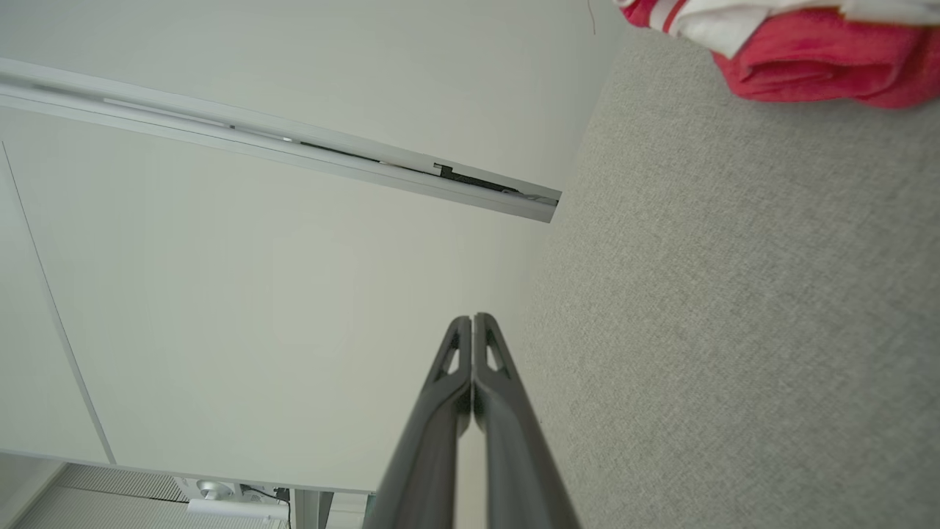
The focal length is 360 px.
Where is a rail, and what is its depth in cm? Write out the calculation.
Position in the image: (294, 146)
Endpoints: (273, 159), (282, 118)
Size in the image = √((282 - 273)² + (159 - 118)²) = 42 px
Actual size ≈ 7.0 cm
Depth = focal length × actual size / size in the image = 360 × 7.0 / 42 = 60.0 cm
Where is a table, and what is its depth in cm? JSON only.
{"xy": [734, 330], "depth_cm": 14.9}
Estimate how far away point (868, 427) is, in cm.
10.3
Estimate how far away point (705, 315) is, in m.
0.164
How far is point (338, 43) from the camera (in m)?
0.565
